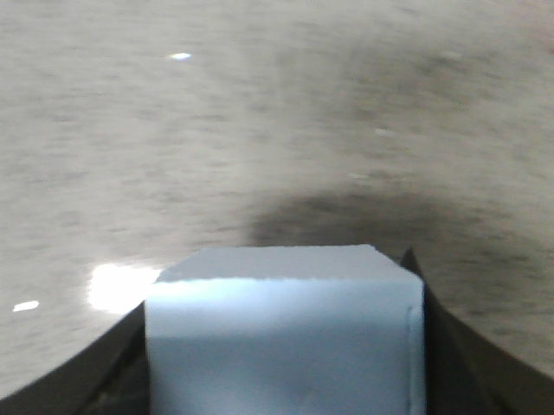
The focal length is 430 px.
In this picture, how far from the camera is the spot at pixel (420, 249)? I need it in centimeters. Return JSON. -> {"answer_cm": 17}
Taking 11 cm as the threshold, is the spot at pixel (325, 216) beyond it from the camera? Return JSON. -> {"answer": true}
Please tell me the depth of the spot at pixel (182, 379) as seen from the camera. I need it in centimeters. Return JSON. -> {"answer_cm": 9}
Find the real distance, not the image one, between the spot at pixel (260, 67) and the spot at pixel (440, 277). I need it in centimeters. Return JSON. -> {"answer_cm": 11}
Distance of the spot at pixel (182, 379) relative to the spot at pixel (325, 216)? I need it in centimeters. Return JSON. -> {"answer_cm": 10}
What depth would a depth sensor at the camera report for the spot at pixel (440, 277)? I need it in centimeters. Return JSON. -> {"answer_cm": 17}
